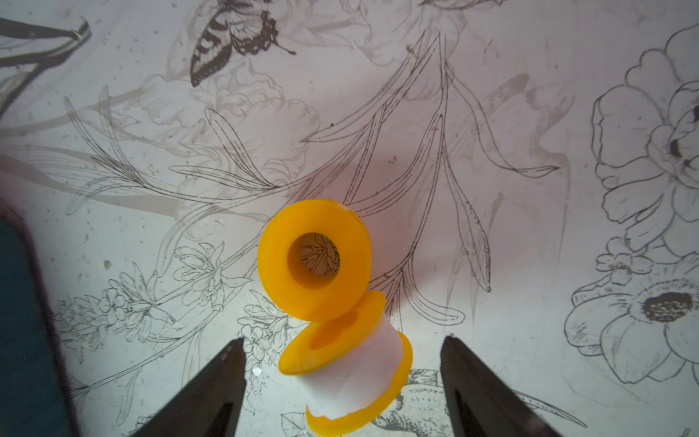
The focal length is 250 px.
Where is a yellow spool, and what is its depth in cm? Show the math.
Location: (314, 298)
Endpoints: (314, 200), (314, 321)
Size in pixels = 321 - 200 = 121 px
True size ≈ 5.7 cm
Distance from the camera = focal length * true size / size in pixels = 250 * 5.7 / 121 = 11.8 cm
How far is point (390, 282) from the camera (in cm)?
14.4
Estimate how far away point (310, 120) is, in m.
0.144
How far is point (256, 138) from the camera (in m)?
0.148
